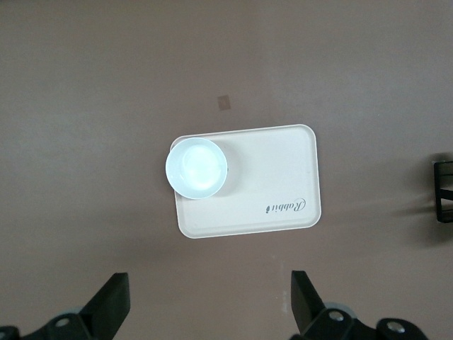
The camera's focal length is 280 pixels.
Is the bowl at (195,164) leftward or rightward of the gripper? Looks like left.
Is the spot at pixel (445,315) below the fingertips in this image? Yes.
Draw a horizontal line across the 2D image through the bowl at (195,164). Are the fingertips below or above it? In the 2D image, the fingertips are below the bowl at (195,164).
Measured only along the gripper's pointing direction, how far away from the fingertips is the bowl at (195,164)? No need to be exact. Estimated 16 inches.
